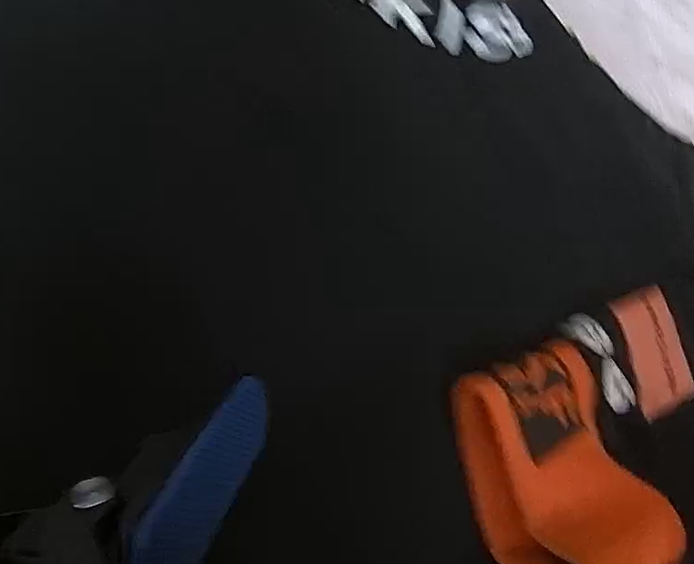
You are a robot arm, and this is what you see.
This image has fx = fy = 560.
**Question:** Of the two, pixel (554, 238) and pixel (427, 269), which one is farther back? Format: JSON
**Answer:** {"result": "pixel (554, 238)"}

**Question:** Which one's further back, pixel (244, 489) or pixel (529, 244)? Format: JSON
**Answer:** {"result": "pixel (529, 244)"}

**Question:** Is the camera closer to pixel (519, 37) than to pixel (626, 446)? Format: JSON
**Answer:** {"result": false}

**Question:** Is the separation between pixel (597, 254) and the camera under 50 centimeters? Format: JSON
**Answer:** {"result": true}

